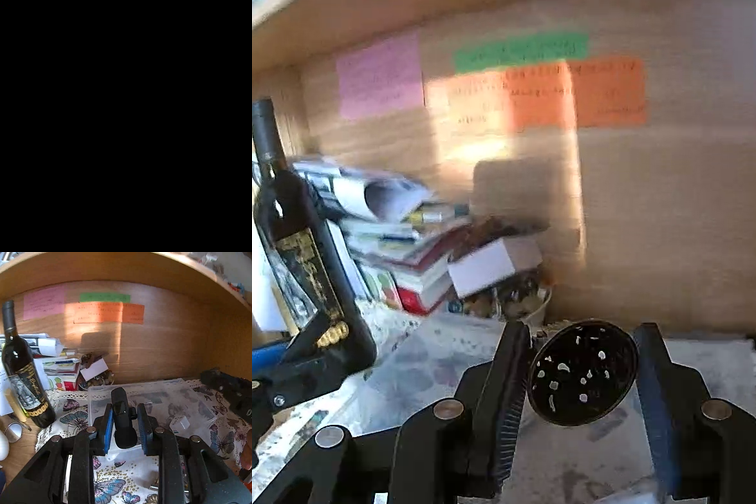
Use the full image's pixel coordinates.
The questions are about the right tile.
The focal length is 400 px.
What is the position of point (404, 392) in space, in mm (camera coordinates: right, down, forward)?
(-95, 126, 340)

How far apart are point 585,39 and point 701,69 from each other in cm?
10.3

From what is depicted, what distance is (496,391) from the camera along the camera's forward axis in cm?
8.7

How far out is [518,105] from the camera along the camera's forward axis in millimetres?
361

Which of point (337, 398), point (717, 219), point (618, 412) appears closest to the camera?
point (618, 412)

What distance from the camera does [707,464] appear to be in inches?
2.39

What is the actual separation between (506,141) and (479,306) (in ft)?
0.533

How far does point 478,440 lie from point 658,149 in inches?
12.11

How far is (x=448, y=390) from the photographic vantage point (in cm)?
34.2

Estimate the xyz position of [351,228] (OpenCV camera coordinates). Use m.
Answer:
(-0.155, -0.023, 0.383)

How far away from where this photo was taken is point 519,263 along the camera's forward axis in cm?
36.7

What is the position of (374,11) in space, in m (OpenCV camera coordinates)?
(-0.114, -0.187, 0.266)

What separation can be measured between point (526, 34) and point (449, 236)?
0.205m

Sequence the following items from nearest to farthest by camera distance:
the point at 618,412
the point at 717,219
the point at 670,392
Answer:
the point at 670,392 → the point at 618,412 → the point at 717,219

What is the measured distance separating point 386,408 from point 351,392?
0.049 metres

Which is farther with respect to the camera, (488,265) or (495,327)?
(488,265)

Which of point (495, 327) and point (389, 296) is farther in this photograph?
point (389, 296)

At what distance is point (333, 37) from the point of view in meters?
0.335

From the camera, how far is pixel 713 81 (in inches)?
10.57

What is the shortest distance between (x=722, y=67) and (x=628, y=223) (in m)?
0.168

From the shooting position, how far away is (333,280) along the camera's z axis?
0.363 metres

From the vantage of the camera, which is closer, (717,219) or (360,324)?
(717,219)

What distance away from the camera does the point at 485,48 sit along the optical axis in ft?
1.142
